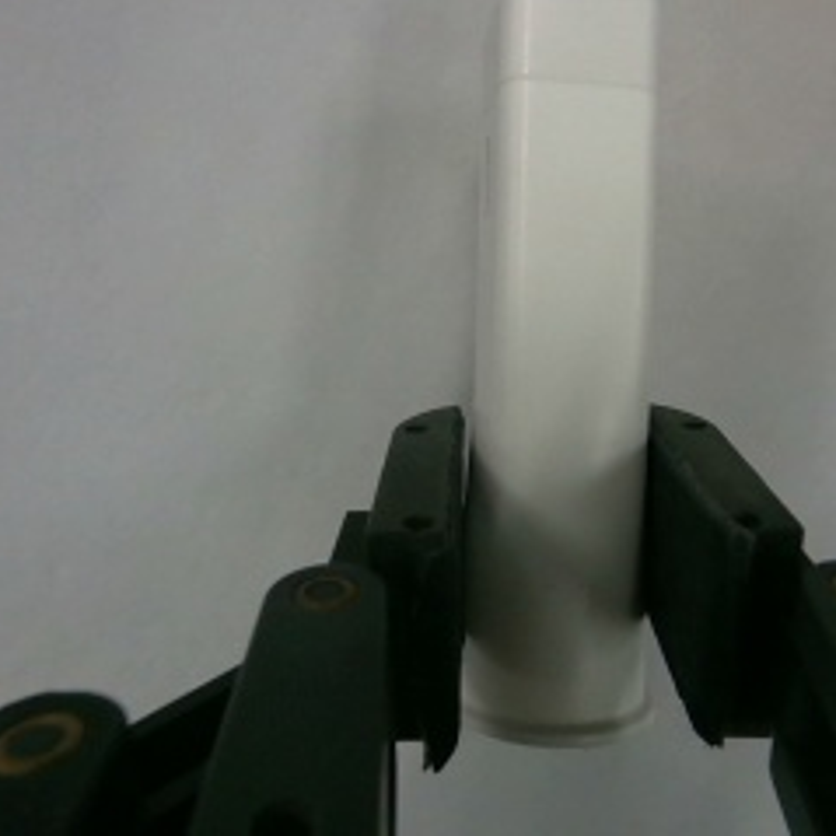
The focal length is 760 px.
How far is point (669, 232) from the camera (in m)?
0.13
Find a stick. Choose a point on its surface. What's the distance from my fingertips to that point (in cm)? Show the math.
Where the fingertips would meet: at (550, 467), depth ~ 11.4 cm
Stick: at (557, 348), depth ~ 7.8 cm
Ahead = object depth - fingertip depth = 7.8 - 11.4 = -3.6 cm
Right of the fingertips ~ -0.2 cm
Down from the fingertips ~ -1.5 cm
Distance = sqrt(ahead**2 + right**2 + down**2) = sqrt((-3.6)**2 + (-0.2)**2 + (-1.5)**2) = 3.9 cm
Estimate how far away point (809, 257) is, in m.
0.14
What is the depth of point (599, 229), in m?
0.08
